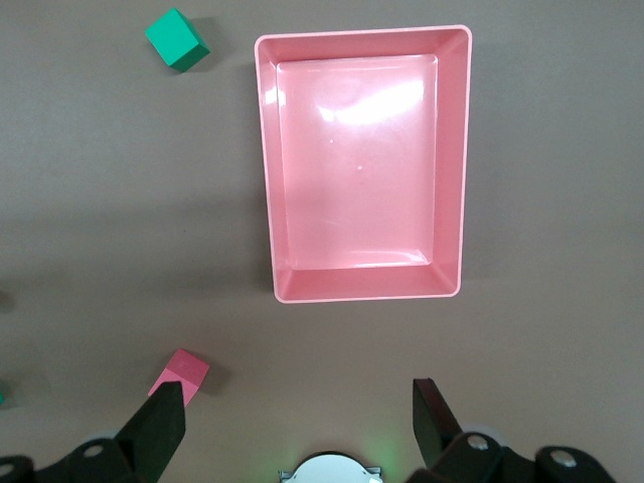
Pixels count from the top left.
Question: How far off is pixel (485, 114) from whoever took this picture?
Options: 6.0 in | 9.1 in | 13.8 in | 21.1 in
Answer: 21.1 in

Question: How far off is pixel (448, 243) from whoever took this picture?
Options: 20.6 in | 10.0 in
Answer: 20.6 in

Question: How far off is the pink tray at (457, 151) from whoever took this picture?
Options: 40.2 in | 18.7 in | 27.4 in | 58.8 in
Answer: 18.7 in

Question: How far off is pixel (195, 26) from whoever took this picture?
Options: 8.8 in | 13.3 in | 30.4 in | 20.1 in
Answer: 20.1 in

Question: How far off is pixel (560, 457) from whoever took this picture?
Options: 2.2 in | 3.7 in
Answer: 3.7 in

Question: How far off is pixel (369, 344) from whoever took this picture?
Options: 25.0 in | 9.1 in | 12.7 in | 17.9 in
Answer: 25.0 in

